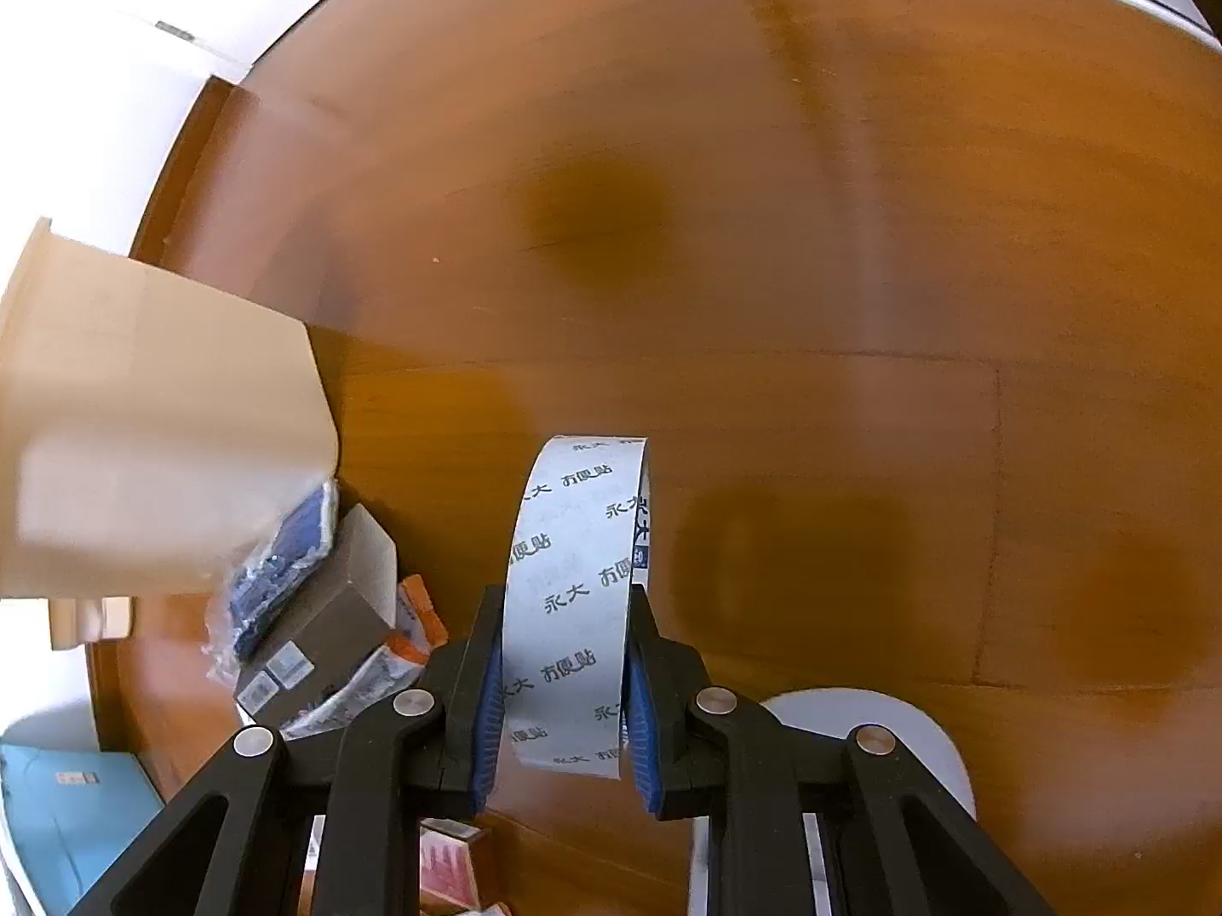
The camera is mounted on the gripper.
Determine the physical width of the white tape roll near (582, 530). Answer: About 2.5 cm
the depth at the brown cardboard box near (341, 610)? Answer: About 25.2 cm
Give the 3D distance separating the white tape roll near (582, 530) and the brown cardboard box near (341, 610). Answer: About 19.8 cm
